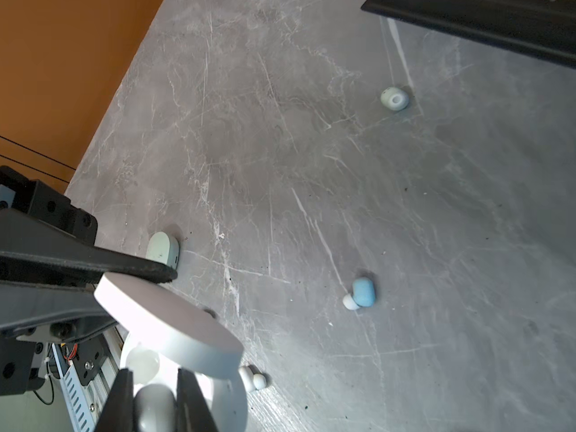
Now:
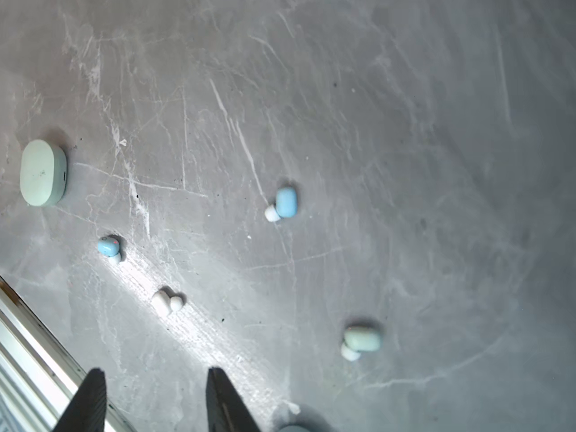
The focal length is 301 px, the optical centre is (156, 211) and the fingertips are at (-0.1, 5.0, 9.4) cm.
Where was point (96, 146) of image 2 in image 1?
[201, 238]
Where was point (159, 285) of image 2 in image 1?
[245, 361]
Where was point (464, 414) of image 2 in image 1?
out of view
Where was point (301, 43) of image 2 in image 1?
[370, 158]
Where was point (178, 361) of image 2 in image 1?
out of view
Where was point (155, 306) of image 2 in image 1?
[239, 380]
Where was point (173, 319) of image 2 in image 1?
[256, 397]
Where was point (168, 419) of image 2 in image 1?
out of view
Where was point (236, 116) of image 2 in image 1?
[314, 216]
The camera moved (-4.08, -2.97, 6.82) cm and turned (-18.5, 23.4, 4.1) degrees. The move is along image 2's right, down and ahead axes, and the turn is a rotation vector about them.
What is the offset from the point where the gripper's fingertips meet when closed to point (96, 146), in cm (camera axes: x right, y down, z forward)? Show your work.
In image 1: (201, 238)
Lens distortion: small
With the camera's turn undone = (201, 238) rotated by (18.5, -23.4, -4.1) degrees = (73, 139)
Shift in x = 73 - 96 = -23 px
Pixels from centre = 73 - 156 = -83 px
Depth = (focal length * move right - pixels from centre * move ahead) / shift = (301 * (-4.08) - (-83) * 6.82) / (-23) = (-1228.08 - (-566.06)) / (-23) = -662.02 / (-23) = 28.8 cm
Right of the camera: about -5.7 cm
Down from the camera: about -5.8 cm
From the fingertips = (right, down, depth) - fingertips = (-5.7, -5.8, 28.8) - (-0.1, 5.0, 9.4) = (-5.6, -10.8, 19.4) cm
Is that point where the fingertips would close? no
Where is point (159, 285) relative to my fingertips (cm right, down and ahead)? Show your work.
In image 1: (245, 361)
Lens distortion: small
With the camera's turn undone = (245, 361) rotated by (18.5, -23.4, -4.1) degrees = (122, 248)
Shift in x = 122 - 159 = -37 px
Pixels from centre = 122 - 156 = -34 px
Depth = (focal length * move right - pixels from centre * move ahead) / shift = (301 * (-4.08) - (-34) * 6.82) / (-37) = (-1228.08 - (-231.88)) / (-37) = -996.2 / (-37) = 26.9 cm
Right of the camera: about 0.3 cm
Down from the camera: about 6.2 cm
From the fingertips = (right, down, depth) - fingertips = (0.3, 6.2, 26.9) - (-0.1, 5.0, 9.4) = (0.4, 1.2, 17.5) cm
Is that point where the fingertips would close? no
